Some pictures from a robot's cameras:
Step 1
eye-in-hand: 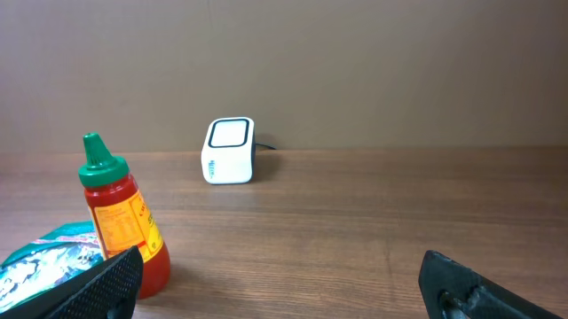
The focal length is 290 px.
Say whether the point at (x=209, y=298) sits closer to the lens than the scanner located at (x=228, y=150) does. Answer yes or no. yes
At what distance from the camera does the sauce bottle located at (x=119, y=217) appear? The range from the camera to the sauce bottle located at (x=119, y=217) is 26.4 cm.
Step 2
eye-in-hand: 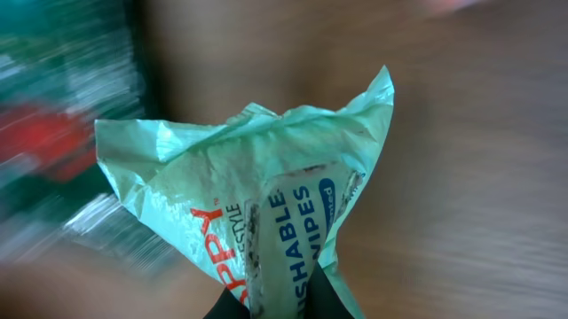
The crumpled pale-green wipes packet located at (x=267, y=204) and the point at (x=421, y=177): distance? The crumpled pale-green wipes packet located at (x=267, y=204) and the point at (x=421, y=177) are 9.5 cm apart.
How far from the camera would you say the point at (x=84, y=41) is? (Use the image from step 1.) Relative to the camera, the point at (x=84, y=41) sits at a depth of 58.5 cm.
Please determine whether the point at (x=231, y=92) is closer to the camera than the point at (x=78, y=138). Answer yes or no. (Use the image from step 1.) yes
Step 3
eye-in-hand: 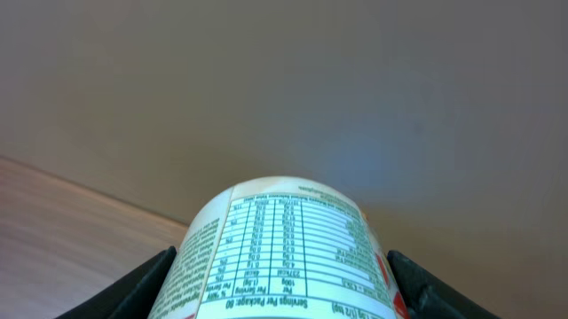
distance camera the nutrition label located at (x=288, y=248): The nutrition label located at (x=288, y=248) appears at a camera distance of 6.7 cm.
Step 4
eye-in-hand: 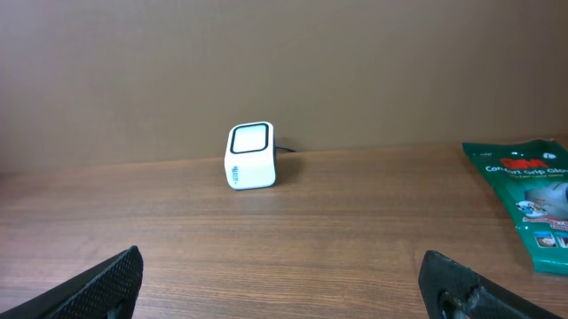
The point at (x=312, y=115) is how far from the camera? Seen from the camera, the point at (x=312, y=115) lies at a depth of 60.2 cm.
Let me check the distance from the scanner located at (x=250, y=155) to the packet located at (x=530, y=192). The 3D distance between the scanner located at (x=250, y=155) and the packet located at (x=530, y=192) comes to 40.8 cm.
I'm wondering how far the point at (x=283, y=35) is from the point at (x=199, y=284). The real-world distance between the point at (x=199, y=284) and the point at (x=283, y=35) is approximately 44.1 cm.
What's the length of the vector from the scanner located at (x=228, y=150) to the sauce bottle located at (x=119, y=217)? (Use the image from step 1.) Measured point to point, the scanner located at (x=228, y=150) and the sauce bottle located at (x=119, y=217) are 25.3 cm apart.
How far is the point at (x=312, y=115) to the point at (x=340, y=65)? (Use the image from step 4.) Between the point at (x=312, y=115) and the point at (x=340, y=65), the distance is 11.5 cm.
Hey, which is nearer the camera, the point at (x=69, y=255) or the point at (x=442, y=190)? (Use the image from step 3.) Of the point at (x=69, y=255) and the point at (x=442, y=190), the shallower in depth is the point at (x=442, y=190).
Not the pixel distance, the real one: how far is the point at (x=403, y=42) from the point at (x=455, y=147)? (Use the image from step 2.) Straight-line distance, the point at (x=403, y=42) to the point at (x=455, y=147): 5.1 cm.
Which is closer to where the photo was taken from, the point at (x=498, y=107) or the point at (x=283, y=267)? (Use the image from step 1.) Between the point at (x=498, y=107) and the point at (x=283, y=267), the one that comes first in depth is the point at (x=283, y=267).
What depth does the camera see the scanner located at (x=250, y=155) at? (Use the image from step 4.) The camera's distance to the scanner located at (x=250, y=155) comes out to 50.8 cm.
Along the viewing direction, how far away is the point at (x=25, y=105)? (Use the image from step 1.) The camera sees the point at (x=25, y=105) at a depth of 67.7 cm.
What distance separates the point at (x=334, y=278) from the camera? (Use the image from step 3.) The distance from the camera to the point at (x=334, y=278) is 6.3 cm.
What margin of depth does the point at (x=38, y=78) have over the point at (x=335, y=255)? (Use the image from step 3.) Along the optical axis, the point at (x=38, y=78) lies beyond the point at (x=335, y=255) by 25.3 cm.
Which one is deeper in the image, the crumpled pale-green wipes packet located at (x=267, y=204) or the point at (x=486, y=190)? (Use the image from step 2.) Between the point at (x=486, y=190) and the crumpled pale-green wipes packet located at (x=267, y=204), the object deeper in the scene is the point at (x=486, y=190).
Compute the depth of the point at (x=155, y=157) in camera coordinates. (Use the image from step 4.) Seen from the camera, the point at (x=155, y=157) lies at a depth of 72.1 cm.
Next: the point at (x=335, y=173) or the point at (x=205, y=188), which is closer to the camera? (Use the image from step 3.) The nearer to the camera, of the point at (x=335, y=173) and the point at (x=205, y=188), is the point at (x=335, y=173).
